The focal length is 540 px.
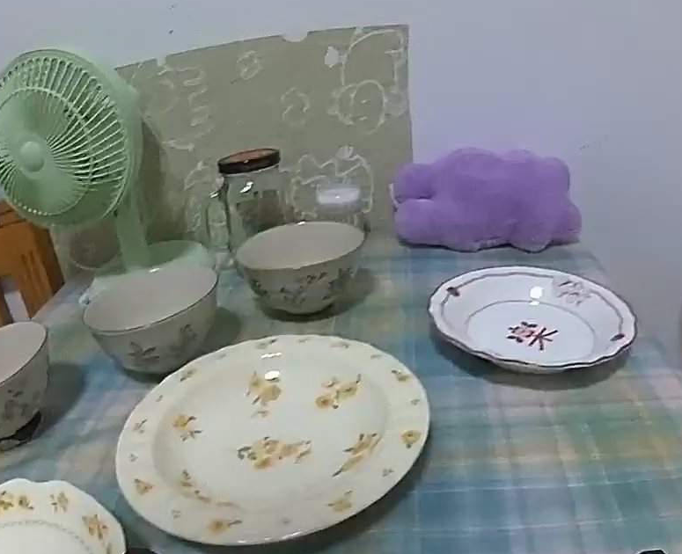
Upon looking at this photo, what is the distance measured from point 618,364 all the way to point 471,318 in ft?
0.448

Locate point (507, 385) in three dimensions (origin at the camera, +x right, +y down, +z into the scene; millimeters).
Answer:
(126, 80, 393)

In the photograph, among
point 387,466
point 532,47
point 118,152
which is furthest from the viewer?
point 532,47

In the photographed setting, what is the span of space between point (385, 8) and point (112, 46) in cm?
36.6

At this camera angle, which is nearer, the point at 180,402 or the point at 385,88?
the point at 180,402

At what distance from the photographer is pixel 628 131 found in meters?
0.656

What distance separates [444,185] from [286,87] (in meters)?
0.242

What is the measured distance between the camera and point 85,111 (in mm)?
488

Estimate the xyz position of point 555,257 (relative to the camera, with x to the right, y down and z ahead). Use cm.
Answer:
(25.2, -3.1, 61.1)

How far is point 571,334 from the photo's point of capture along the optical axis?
440 millimetres

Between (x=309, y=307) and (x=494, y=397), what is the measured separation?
0.195 m

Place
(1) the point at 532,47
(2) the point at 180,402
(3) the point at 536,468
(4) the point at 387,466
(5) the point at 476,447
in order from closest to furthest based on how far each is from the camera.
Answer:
(4) the point at 387,466 < (3) the point at 536,468 < (5) the point at 476,447 < (2) the point at 180,402 < (1) the point at 532,47

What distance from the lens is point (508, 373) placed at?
0.409 meters

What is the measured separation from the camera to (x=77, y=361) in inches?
20.12

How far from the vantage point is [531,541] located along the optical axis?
10.17 inches

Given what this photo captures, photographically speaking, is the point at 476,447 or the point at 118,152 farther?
the point at 118,152

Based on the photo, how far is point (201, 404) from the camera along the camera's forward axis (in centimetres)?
38.4

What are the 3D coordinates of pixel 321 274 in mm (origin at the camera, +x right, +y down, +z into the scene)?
(-17, -2, 478)

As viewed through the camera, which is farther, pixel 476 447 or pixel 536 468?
pixel 476 447

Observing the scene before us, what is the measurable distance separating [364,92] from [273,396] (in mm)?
439

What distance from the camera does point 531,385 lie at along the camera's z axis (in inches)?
15.34

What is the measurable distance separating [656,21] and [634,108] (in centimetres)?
13.5

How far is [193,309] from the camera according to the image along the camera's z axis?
16.63 inches
